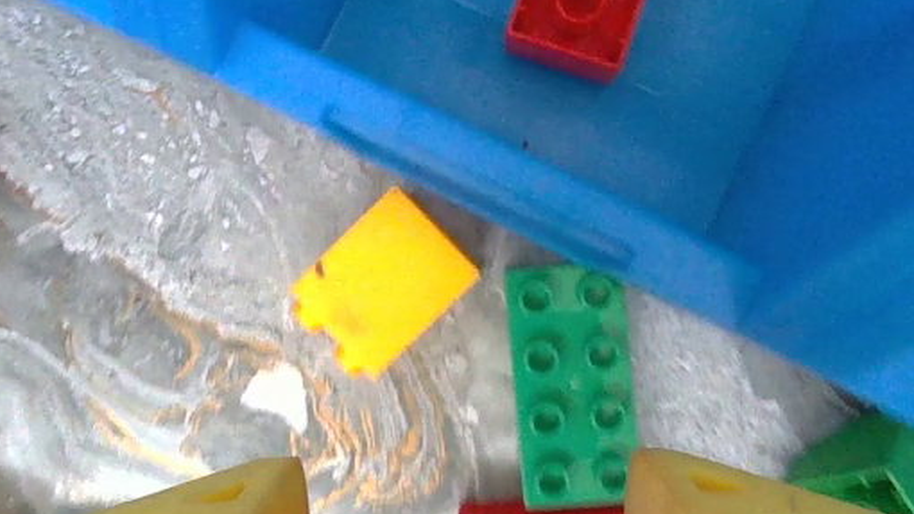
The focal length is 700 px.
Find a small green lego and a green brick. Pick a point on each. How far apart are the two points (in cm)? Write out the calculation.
Small green lego: at (879, 464), depth ~ 17.4 cm
Green brick: at (563, 310), depth ~ 18.8 cm
Offset in the image plane ~ 8.6 cm
Depth offset = 18.8 - 17.4 = 1.4 cm
Distance = sqrt(offset in the image plane**2 + depth offset**2) = sqrt(8.6**2 + 1.4**2) = 8.7 cm
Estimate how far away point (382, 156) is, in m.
0.176
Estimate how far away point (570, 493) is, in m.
0.185
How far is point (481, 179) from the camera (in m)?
0.155
